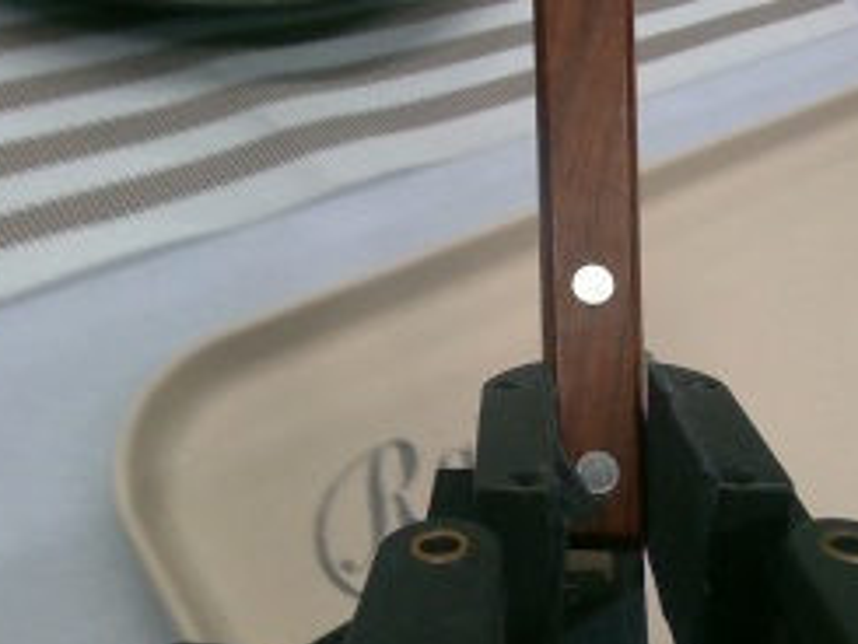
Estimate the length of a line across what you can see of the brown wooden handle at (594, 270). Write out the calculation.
Real span ≈ 1.2 cm
Endpoints: (545, 272), (636, 269)
Span in pixels = sqrt((636 - 545)^2 + (272 - 269)^2) = 91 px
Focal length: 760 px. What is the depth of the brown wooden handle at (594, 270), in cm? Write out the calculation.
Distance = focal length * real span / span in pixels = 760 * 1.2 / 91 = 10.0 cm
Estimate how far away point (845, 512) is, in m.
0.192
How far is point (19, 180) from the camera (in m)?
0.187
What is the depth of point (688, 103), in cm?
26.7
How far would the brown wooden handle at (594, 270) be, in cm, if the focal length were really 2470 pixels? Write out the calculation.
Distance = focal length * real span / span in pixels = 2470 * 1.2 / 91 = 32.6 cm
